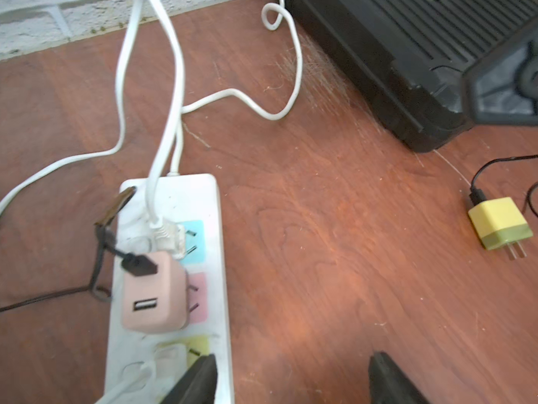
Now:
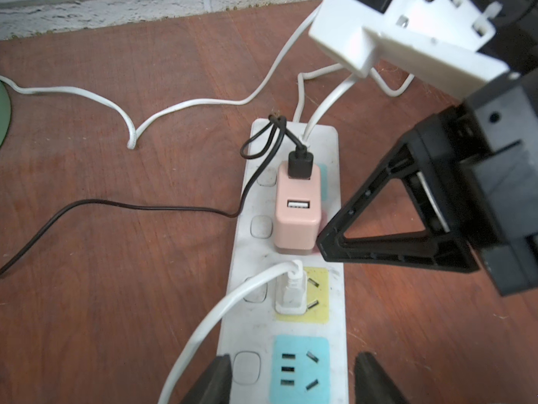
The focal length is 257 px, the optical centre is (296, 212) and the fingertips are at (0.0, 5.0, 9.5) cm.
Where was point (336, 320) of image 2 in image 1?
[221, 381]
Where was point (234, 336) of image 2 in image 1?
out of view
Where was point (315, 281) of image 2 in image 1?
[196, 350]
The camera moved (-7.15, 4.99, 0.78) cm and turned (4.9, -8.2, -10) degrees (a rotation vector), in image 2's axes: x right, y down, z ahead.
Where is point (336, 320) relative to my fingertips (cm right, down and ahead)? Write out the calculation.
In image 1: (221, 381)
Lens distortion: small
With the camera's turn undone = (221, 381) rotated by (-4.9, 8.2, 10) degrees = (226, 394)
Parallax in x = 226 - 336 = -110 px
Pixels from centre = 226 - 296 = -70 px
Depth = (focal length × move right - pixels from centre × move ahead) / parallax = (257 × (-7.15) - (-70) × 0.78) / (-110) = (-1837.55 - (-54.6)) / (-110) = -1782.95 / (-110) = 16.2 cm
Right of the camera ≈ 2.5 cm
Down from the camera ≈ 6.4 cm
Offset = (right, down, depth) - fingertips = (2.5, 6.4, 16.2) - (0.0, 5.0, 9.5) = (2.5, 1.4, 6.7) cm
Would closing now pinch that exact spot? no
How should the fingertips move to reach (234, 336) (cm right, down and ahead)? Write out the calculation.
In image 1: out of view, so can't triangulate
Depth by eye ≈ 15.7 cm
Right of the camera ≈ -3.8 cm
Down from the camera ≈ 7.0 cm
Offset = (right, down, depth) - fingertips = (-3.8, 7.0, 15.7) - (0.0, 5.0, 9.5) = (-3.8, 2.0, 6.2) cm
Would closing now pinch that exact spot? no
